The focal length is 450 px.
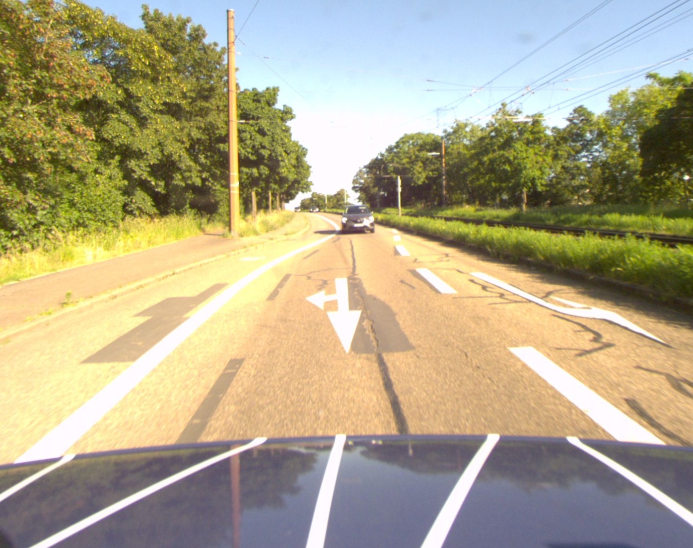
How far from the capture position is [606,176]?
4108 cm

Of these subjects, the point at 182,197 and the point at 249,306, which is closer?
the point at 249,306

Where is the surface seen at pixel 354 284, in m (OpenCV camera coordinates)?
(0.14, 0.18, 9.17)

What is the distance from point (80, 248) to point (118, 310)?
8.00 metres

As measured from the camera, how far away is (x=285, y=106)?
26.5 meters

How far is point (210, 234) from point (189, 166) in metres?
3.92

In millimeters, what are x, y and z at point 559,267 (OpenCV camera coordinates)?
(4332, -174, 9363)

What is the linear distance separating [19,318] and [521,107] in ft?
153

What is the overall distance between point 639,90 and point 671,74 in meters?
18.5

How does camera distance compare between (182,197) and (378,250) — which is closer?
(378,250)

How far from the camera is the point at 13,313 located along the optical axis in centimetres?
745

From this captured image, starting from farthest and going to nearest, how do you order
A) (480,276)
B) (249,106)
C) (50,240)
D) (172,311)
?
1. (249,106)
2. (50,240)
3. (480,276)
4. (172,311)

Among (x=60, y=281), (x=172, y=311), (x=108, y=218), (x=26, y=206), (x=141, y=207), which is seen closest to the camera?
(x=172, y=311)

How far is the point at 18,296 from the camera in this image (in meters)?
8.84

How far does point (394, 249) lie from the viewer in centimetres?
1536

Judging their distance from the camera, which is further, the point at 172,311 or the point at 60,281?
the point at 60,281

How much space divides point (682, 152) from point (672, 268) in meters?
32.6

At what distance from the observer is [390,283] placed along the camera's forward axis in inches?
360

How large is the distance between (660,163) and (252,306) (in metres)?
40.2

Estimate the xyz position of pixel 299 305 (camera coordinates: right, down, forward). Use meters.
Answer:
(-0.82, 0.50, 7.88)

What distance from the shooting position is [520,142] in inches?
1637

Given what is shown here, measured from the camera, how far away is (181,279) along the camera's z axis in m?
11.1

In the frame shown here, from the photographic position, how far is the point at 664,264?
7294mm
